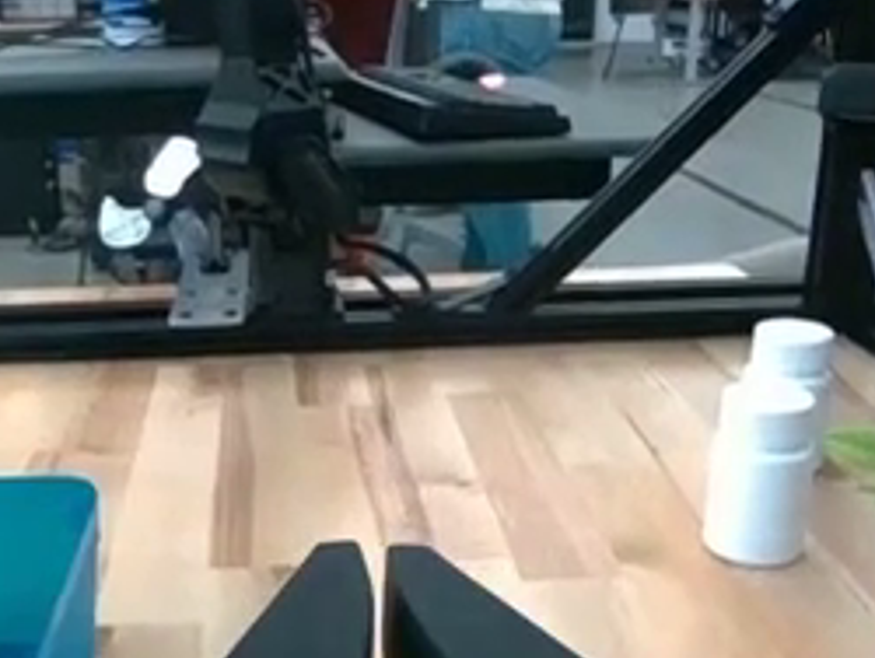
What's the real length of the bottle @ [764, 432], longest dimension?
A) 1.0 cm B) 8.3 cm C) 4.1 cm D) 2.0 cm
B
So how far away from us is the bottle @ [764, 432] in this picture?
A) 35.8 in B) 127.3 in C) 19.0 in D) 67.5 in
C
